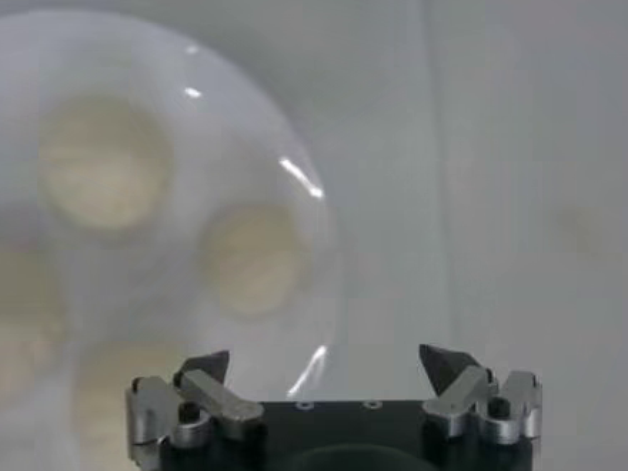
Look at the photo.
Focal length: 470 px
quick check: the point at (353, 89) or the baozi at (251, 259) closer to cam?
the baozi at (251, 259)
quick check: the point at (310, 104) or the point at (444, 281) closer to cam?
the point at (310, 104)
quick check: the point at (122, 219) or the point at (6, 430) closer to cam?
the point at (6, 430)
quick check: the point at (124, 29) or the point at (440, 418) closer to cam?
the point at (440, 418)
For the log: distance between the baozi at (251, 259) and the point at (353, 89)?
approximately 21 cm
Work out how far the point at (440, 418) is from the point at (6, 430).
approximately 23 cm
